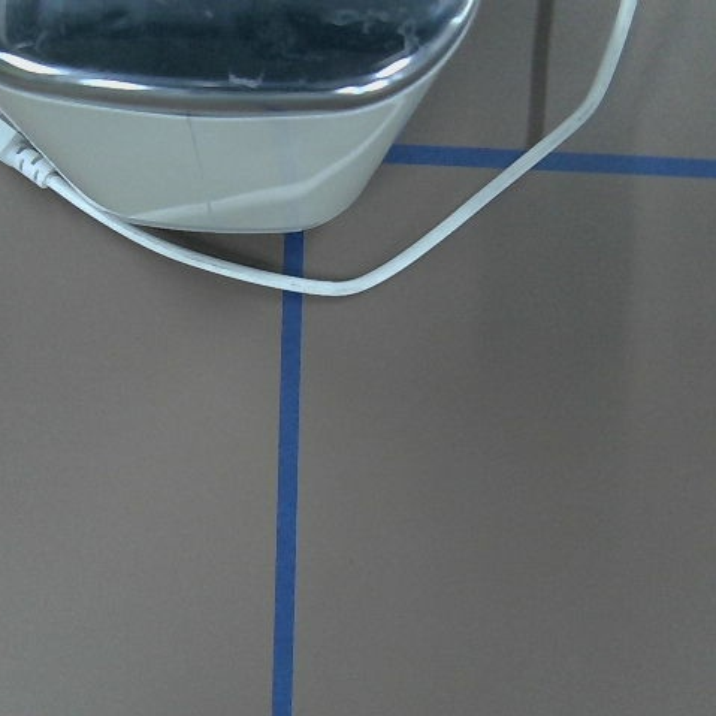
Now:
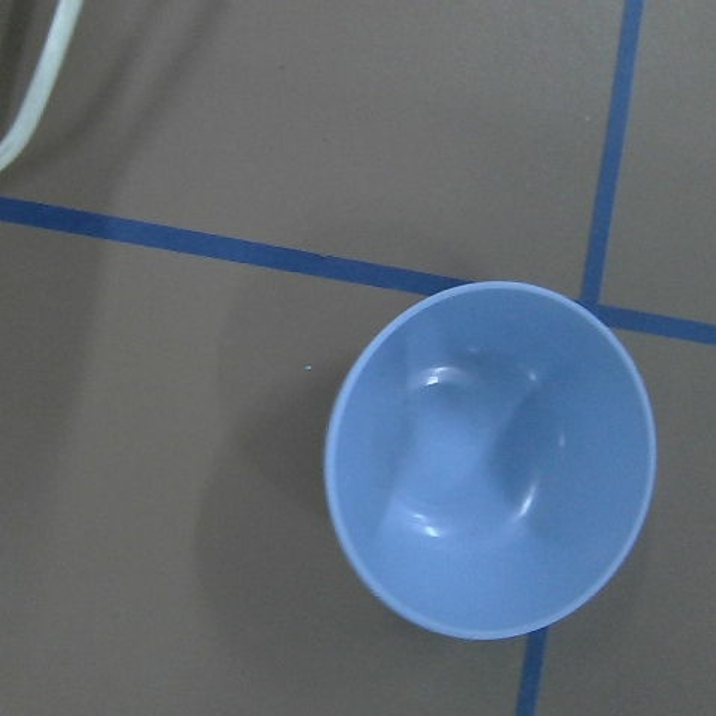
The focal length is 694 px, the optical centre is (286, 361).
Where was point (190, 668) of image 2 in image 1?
[706, 530]
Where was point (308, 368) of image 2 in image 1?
out of view
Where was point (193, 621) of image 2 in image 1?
[703, 490]
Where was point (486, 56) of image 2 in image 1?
out of view
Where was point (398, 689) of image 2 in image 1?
out of view
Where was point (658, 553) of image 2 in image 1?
out of view
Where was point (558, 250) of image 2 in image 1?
out of view
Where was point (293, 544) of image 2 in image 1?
out of view
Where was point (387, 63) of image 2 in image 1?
out of view
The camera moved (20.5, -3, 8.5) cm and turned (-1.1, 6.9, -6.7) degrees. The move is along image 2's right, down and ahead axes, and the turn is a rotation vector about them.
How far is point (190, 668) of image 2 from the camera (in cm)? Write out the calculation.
Match in image 1: (706, 530)
Lens distortion: small
With the camera's turn undone = (706, 530) rotated by (1.1, -6.9, 6.7) degrees = (578, 546)
Parallax in x = 578 - 190 = 388 px
Pixels from centre = 578 - 286 = 292 px
Depth = (focal length * move right - pixels from centre * move ahead) / parallax = (694 * 20.5 - 292 * 8.5) / 388 = (14227 - 2482) / 388 = 11745 / 388 = 30.3 cm
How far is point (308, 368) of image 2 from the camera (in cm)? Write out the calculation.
Match in image 1: out of view, so can't triangulate
Depth by eye ~ 31.0 cm
